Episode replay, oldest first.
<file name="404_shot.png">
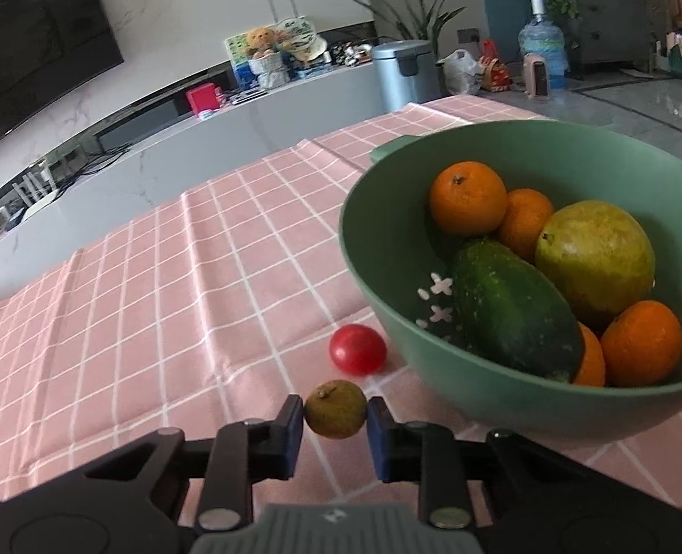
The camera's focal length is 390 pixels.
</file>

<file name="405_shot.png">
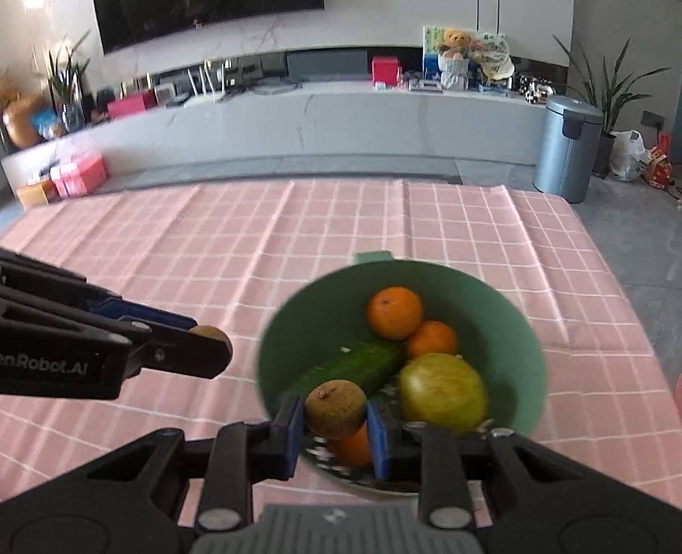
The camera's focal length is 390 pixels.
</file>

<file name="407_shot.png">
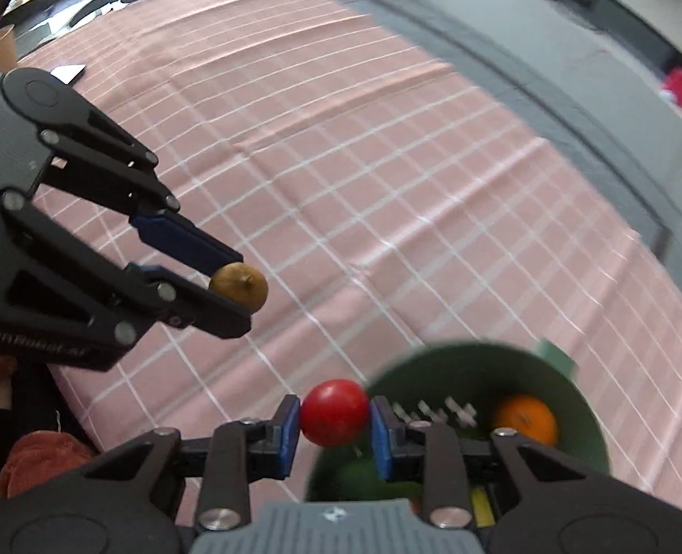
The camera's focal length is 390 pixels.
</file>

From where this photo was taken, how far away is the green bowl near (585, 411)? 8.3 inches
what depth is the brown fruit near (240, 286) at 6.5 inches
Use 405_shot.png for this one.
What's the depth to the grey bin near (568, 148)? 50.2 inches
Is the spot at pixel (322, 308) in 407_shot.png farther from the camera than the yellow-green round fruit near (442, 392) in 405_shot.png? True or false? true
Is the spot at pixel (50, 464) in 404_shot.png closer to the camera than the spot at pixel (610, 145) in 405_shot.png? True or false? true
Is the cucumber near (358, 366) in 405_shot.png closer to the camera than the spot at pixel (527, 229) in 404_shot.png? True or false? false
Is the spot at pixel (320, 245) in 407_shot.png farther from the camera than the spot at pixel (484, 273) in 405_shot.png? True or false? false
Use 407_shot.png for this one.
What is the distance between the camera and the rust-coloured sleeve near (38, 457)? 8.0 inches
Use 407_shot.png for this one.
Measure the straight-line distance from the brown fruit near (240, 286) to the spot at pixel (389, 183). 10.2 inches
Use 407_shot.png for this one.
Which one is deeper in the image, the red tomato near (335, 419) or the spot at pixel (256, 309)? the spot at pixel (256, 309)
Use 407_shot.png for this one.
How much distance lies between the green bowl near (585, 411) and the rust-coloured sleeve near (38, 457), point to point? 15.3 inches
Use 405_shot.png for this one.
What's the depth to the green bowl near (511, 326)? 10.9 inches
